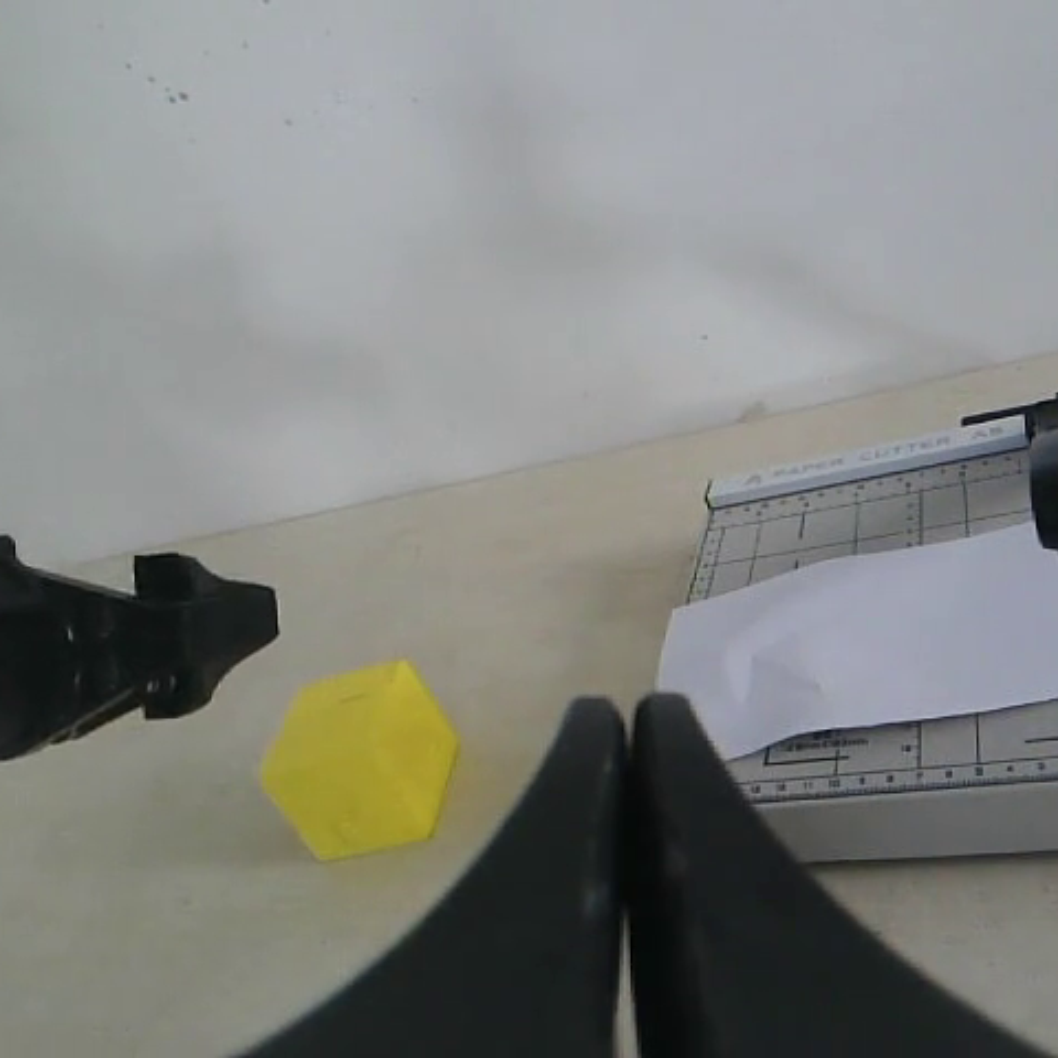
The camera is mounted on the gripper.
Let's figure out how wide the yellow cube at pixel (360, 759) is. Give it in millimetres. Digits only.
94
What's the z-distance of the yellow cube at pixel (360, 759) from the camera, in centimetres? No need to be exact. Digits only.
48
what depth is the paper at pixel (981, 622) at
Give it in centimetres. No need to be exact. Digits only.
43
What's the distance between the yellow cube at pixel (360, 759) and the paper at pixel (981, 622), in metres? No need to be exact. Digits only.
0.27
